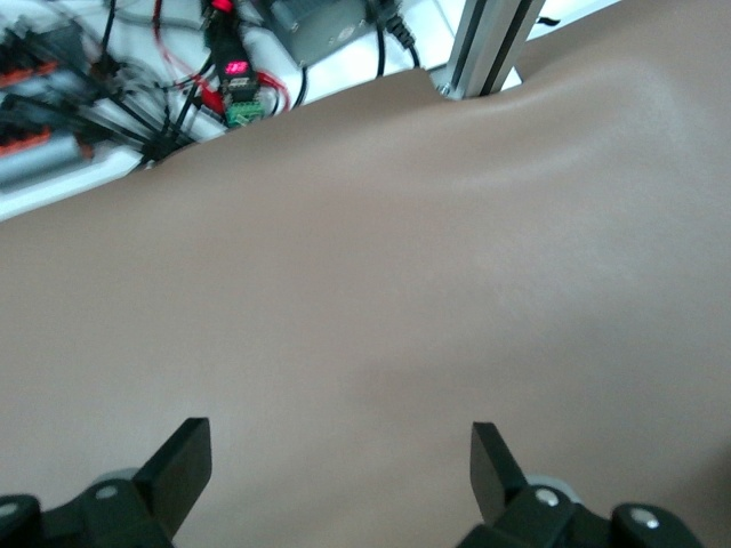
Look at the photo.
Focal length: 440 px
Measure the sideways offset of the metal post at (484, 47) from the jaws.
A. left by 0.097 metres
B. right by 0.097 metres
B
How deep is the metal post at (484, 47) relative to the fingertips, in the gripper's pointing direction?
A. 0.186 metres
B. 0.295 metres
A
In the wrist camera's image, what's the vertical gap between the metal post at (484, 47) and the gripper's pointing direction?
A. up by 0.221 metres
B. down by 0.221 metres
A
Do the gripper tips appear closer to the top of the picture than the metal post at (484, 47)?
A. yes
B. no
B
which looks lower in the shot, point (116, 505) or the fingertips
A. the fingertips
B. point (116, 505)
B
